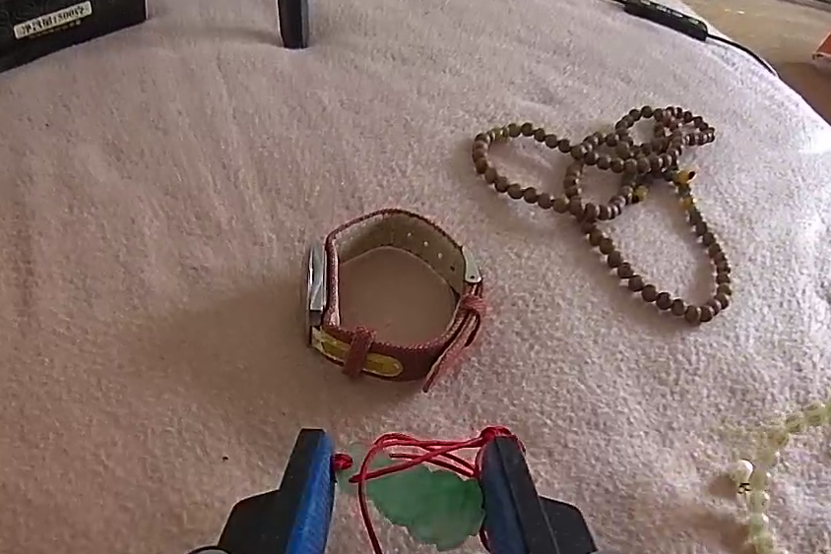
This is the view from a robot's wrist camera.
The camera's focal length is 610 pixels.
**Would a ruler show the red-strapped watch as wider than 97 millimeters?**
No.

